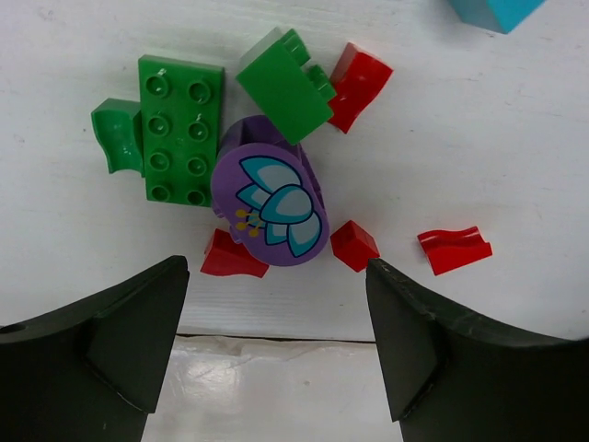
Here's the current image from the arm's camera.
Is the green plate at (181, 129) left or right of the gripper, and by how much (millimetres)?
left: 39
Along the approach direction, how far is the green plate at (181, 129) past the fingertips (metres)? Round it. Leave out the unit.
0.04
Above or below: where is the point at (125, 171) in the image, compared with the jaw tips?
Above
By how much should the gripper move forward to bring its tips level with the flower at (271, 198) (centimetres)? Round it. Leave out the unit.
2
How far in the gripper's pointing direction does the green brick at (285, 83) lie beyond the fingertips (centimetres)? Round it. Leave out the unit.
3
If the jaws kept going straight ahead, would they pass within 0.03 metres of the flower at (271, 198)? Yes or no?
Yes
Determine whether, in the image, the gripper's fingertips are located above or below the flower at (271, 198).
Below
